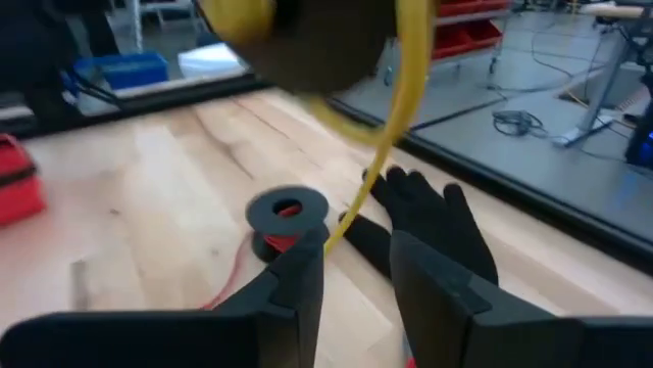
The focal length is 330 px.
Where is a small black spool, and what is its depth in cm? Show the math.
Position in the image: (304, 223)
Opposite edges: (254, 230), (327, 208)
Span in pixels = sqrt((327 - 254)^2 + (230 - 208)^2) = 76 px
Actual span ≈ 6.0 cm
Depth = focal length * actual span / span in pixels = 330 * 6.0 / 76 = 26.1 cm
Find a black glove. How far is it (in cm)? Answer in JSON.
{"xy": [432, 215], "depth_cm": 28.6}
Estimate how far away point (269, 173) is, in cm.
38.2
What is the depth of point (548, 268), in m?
0.253
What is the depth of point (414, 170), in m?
0.351
